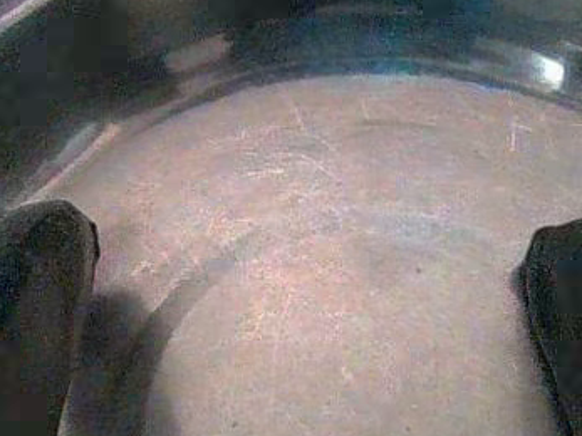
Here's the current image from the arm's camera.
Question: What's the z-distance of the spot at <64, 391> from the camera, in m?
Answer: 0.084

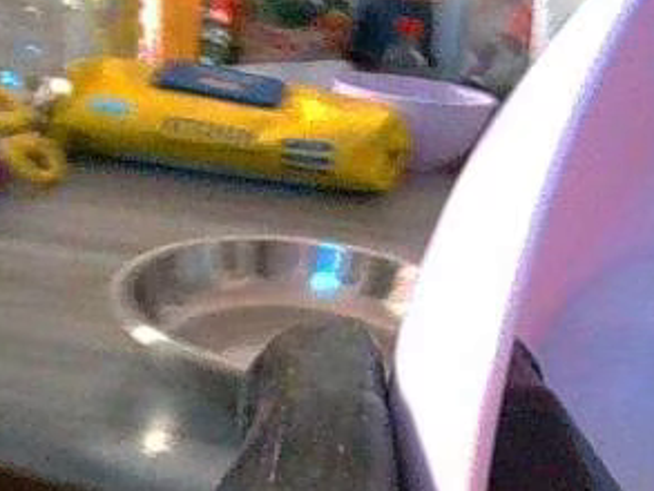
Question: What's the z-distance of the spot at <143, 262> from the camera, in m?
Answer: 0.368

